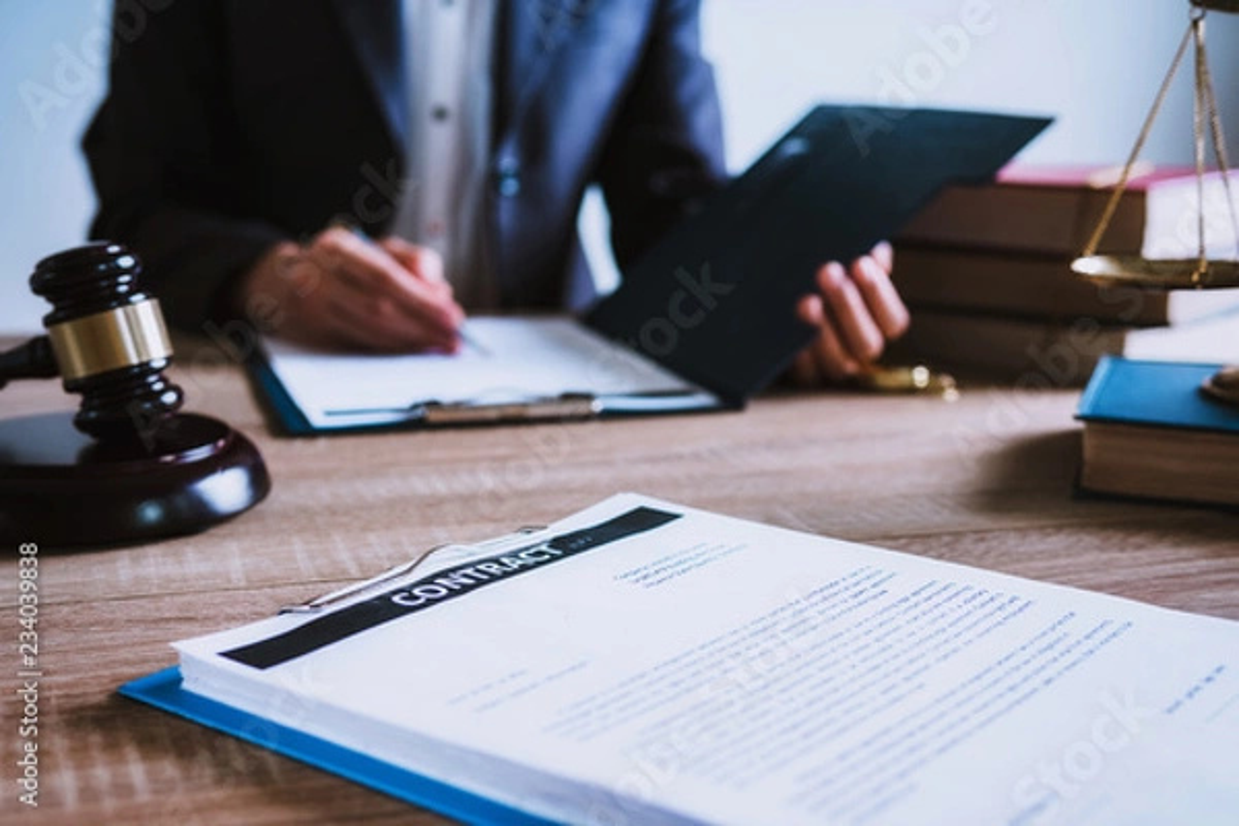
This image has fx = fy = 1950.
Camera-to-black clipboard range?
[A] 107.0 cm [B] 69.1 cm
A
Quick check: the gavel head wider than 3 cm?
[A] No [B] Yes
B
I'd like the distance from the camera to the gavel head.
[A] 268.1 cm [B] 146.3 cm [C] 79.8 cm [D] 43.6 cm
C
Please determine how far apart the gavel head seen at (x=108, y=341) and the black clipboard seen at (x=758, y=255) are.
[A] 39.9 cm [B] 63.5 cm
A
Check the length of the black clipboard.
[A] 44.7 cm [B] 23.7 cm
A
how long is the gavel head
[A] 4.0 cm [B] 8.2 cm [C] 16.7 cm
B
